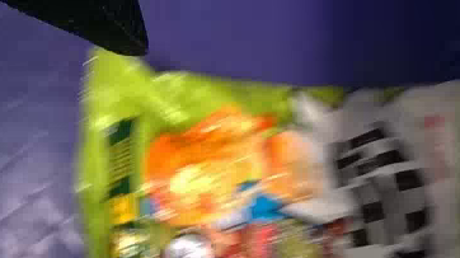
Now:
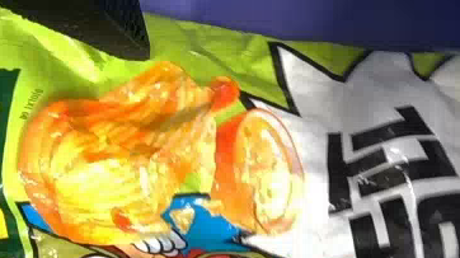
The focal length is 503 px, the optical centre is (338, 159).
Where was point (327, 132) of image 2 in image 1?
[332, 141]
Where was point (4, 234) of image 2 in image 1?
[135, 218]
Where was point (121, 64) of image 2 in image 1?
[199, 108]
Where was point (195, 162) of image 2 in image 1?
[251, 163]
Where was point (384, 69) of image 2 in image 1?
[365, 100]
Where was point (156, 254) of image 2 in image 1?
[230, 223]
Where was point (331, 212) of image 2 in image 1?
[337, 188]
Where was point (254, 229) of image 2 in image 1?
[291, 201]
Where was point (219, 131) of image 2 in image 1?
[264, 144]
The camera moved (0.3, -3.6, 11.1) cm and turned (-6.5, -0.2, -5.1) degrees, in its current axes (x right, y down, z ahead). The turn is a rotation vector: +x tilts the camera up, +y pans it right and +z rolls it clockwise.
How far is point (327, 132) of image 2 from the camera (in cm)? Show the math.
In image 1: (332, 141)
Lens distortion: small
Without the rotation = (332, 141) rotated by (6.5, 0.2, 5.1) degrees = (338, 83)
Parallax in y = 83 - 132 = -49 px
Pixels from centre = 83 - 159 = -76 px
Depth = (focal length · move down - pixels from centre · move ahead) / parallax = (503 · (-3.6) - (-76) · 11.1) / (-49) = (-1810.8 - (-843.6)) / (-49) = -967.2 / (-49) = 19.7 cm
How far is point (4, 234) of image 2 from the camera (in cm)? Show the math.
In image 1: (135, 218)
Lens distortion: too large to triangulate
Estimated depth ≈ 17.7 cm
